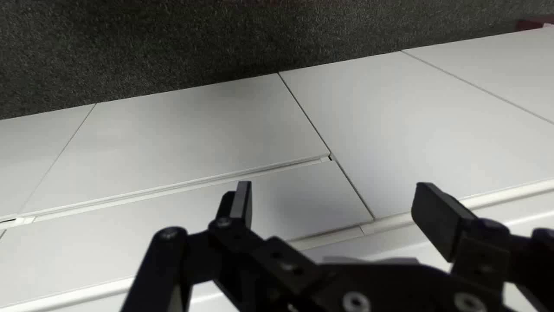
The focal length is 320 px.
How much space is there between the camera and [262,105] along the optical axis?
932mm

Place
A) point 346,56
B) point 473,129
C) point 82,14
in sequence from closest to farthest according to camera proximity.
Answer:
1. point 473,129
2. point 82,14
3. point 346,56

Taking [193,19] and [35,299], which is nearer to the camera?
[35,299]

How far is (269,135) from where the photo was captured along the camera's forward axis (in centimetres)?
76.1

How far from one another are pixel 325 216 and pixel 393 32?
0.993 meters

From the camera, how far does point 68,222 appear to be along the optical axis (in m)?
0.575

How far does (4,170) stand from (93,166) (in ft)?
0.733

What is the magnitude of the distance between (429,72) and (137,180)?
87.4cm

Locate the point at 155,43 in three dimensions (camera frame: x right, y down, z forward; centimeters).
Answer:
(-42.6, -39.7, 110.4)

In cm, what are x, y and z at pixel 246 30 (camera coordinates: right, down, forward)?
(-11.3, -45.2, 112.9)

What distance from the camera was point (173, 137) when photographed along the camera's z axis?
830 mm

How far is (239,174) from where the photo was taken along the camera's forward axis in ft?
2.121

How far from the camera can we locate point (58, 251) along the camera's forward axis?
1.689 feet

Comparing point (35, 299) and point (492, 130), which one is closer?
point (35, 299)

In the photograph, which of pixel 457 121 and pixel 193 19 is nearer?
pixel 457 121

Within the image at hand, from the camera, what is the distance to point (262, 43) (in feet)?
3.813

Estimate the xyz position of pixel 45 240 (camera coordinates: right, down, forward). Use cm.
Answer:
(-39.6, 14.1, 54.1)

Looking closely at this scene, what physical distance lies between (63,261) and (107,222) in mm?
91

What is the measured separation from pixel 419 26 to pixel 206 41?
81.3cm

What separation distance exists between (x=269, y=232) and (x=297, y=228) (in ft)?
0.144

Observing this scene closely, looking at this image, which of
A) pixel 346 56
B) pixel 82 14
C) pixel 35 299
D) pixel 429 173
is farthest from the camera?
pixel 346 56

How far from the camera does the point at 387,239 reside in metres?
0.449

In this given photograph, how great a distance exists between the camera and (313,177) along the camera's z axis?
59.7cm
